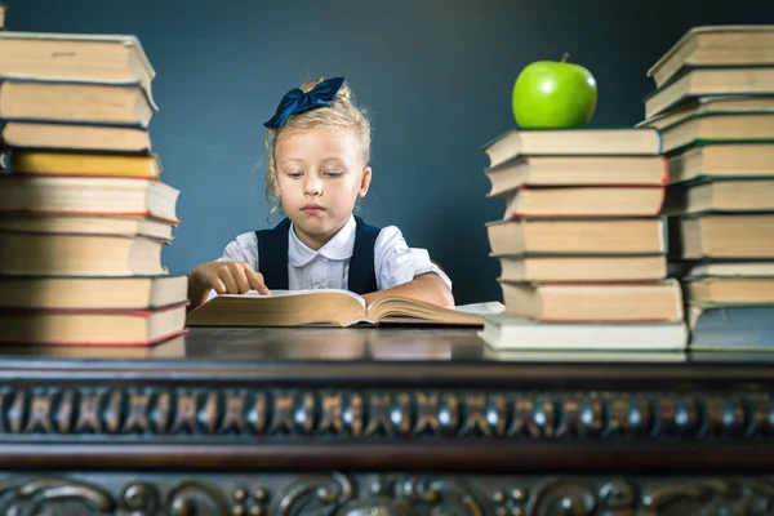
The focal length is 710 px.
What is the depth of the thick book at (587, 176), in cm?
63.5
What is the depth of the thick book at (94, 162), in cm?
65.0
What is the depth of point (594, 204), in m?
0.635
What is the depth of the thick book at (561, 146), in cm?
63.7
